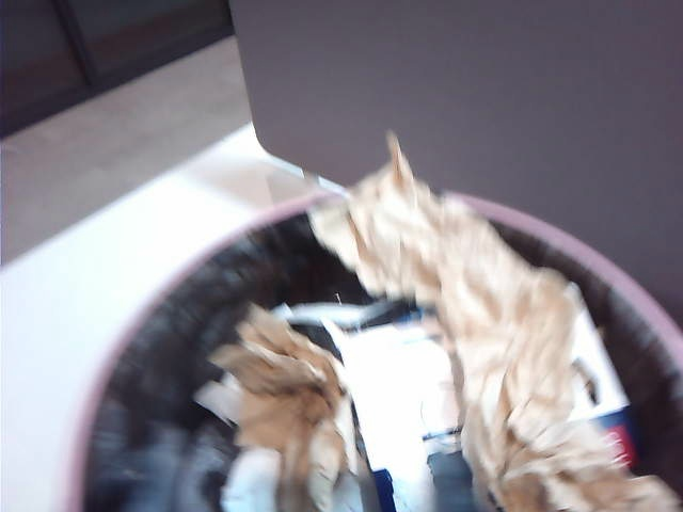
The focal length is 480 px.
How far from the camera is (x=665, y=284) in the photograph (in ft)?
1.50

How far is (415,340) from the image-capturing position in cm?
21.6

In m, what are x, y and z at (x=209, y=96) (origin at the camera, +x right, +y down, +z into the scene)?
(-0.718, -0.822, 2.535)

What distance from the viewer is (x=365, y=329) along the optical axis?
0.22m

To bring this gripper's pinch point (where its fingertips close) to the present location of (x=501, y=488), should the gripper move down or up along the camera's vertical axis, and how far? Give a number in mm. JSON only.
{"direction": "down", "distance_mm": 45}

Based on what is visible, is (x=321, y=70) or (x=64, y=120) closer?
(x=321, y=70)

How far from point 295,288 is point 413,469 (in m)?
0.11

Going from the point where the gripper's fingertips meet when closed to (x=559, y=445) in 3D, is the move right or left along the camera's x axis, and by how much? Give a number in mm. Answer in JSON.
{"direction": "right", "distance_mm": 83}

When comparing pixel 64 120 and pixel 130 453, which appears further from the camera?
pixel 64 120

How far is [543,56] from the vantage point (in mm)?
404

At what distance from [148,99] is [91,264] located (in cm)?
217.6

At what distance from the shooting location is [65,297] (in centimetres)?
59.8

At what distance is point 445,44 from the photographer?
45.3 centimetres

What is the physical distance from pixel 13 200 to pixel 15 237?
261 mm

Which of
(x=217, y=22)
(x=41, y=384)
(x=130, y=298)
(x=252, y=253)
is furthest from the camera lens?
(x=217, y=22)

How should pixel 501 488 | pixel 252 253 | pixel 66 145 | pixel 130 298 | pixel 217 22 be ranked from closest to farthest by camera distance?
pixel 501 488 < pixel 252 253 < pixel 130 298 < pixel 66 145 < pixel 217 22

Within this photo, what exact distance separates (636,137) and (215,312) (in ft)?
1.18

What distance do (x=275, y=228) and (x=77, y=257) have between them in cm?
50.4

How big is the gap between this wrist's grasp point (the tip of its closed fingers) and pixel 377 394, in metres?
0.11

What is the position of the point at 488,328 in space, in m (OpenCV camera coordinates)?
(0.059, 0.031, 0.203)

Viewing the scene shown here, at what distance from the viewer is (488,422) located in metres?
0.18

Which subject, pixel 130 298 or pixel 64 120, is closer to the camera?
pixel 130 298

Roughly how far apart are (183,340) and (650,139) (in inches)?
15.07

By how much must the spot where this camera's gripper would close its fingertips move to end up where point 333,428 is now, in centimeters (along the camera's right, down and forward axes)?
(0.3, 3.0, 9.1)

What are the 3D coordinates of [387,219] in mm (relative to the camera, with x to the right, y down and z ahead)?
(20, -18, 246)

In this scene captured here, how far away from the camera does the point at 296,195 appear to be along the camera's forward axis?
725 millimetres

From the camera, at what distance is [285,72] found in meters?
0.61
